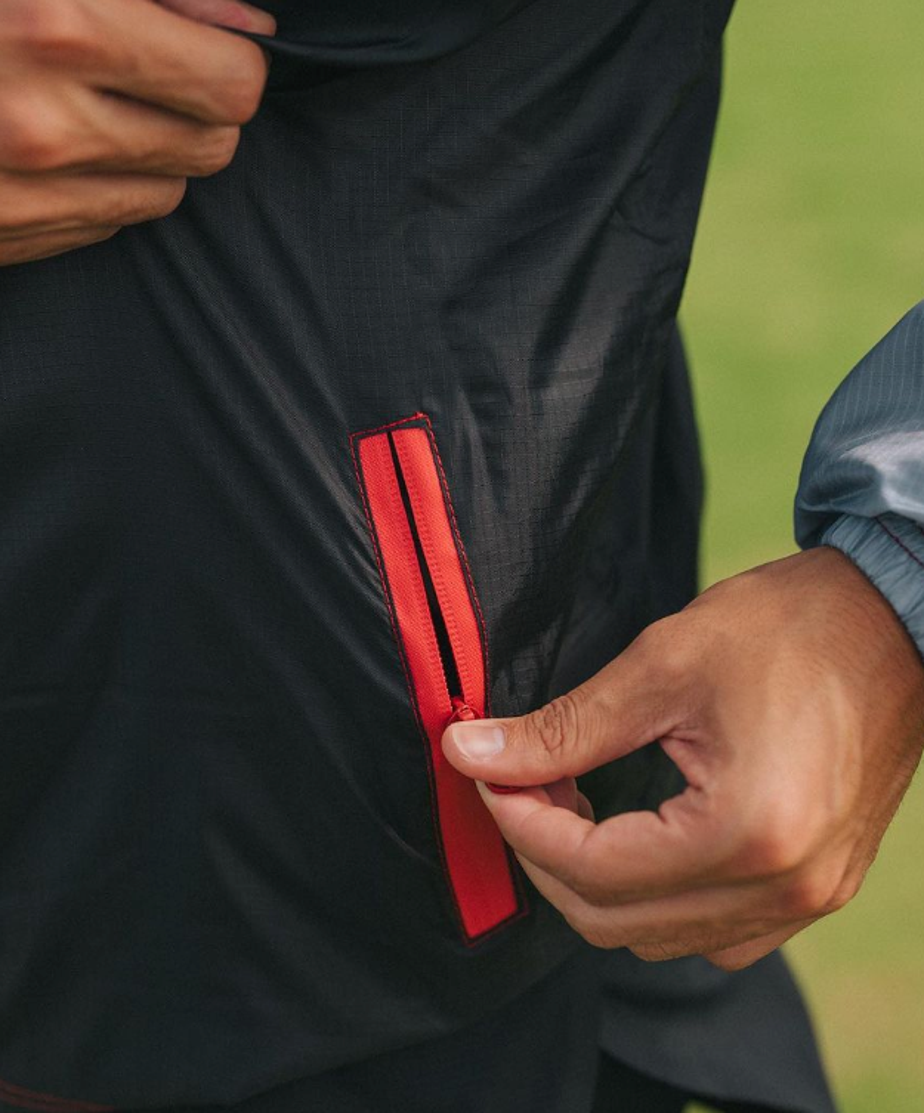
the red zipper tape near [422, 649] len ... 0.16 metres
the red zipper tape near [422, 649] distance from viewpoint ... 0.62 metres
